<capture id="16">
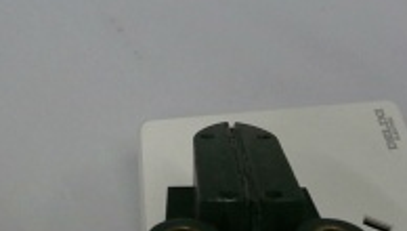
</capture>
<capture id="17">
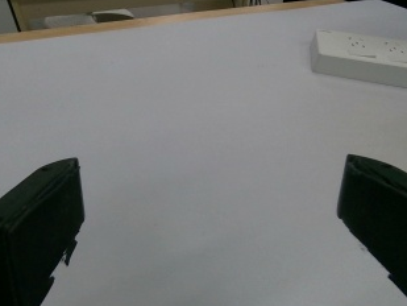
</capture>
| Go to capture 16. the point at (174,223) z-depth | 7.4 cm |
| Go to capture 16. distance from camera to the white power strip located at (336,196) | 13.2 cm |
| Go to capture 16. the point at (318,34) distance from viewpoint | 19.8 cm |
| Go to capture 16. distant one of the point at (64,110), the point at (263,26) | the point at (263,26) |
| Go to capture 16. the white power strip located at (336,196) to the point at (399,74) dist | 8.0 cm |
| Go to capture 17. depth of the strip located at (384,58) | 34.6 cm |
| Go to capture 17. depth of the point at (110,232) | 17.7 cm |
